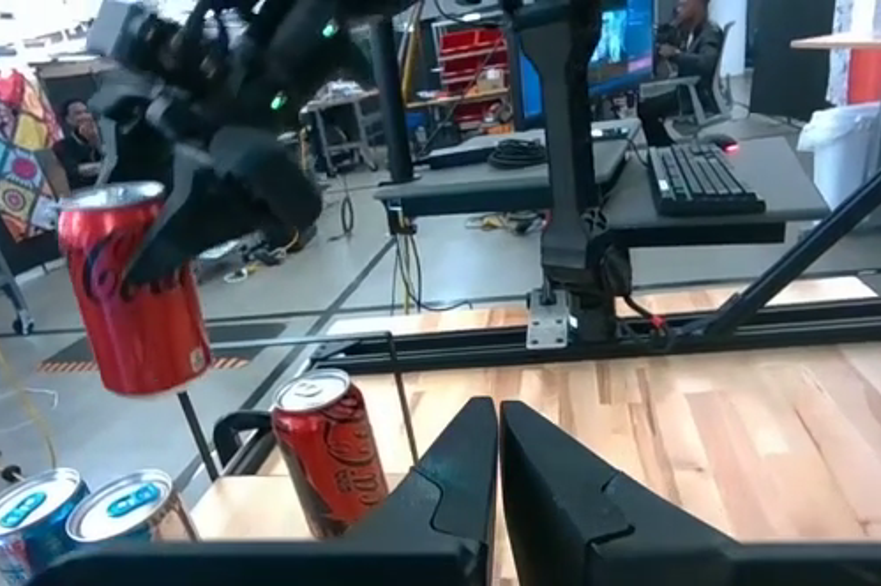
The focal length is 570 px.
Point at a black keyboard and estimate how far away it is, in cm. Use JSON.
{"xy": [700, 187], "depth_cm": 95.5}
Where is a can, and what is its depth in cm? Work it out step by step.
Position in the image: (143, 318)
Edge pixels: (103, 186), (165, 390)
Span in pixels = √((165 - 103)² + (390 - 186)²) = 213 px
Physical span ≈ 12.4 cm
Depth = focal length × physical span / span in pixels = 570 × 12.4 / 213 = 33.2 cm
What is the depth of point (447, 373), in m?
0.724
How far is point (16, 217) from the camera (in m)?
4.605
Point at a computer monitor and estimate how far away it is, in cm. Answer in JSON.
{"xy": [618, 62], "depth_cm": 119.3}
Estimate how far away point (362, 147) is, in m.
5.522
